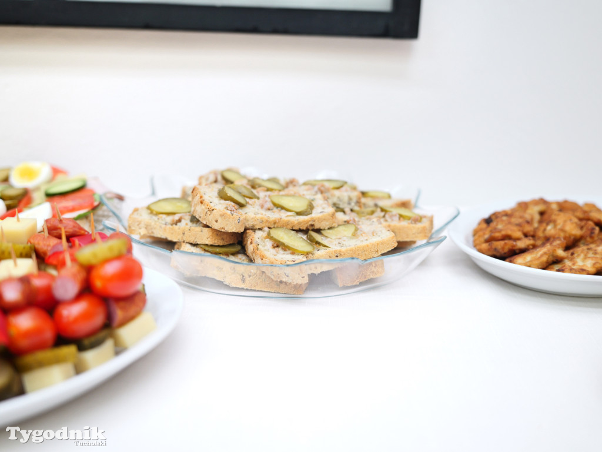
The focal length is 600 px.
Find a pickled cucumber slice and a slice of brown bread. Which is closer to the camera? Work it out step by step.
Pickled cucumber slice: at (46, 357), depth ≈ 30.6 cm
Slice of brown bread: at (337, 248), depth ≈ 45.6 cm
Compare the depths: 30.6 < 45.6
Closer to the camera: pickled cucumber slice
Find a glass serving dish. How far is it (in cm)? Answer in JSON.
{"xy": [271, 274], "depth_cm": 43.2}
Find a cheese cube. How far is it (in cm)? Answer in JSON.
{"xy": [47, 376], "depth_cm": 30.6}
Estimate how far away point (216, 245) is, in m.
0.479
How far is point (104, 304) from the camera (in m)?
0.333
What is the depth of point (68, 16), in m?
0.636
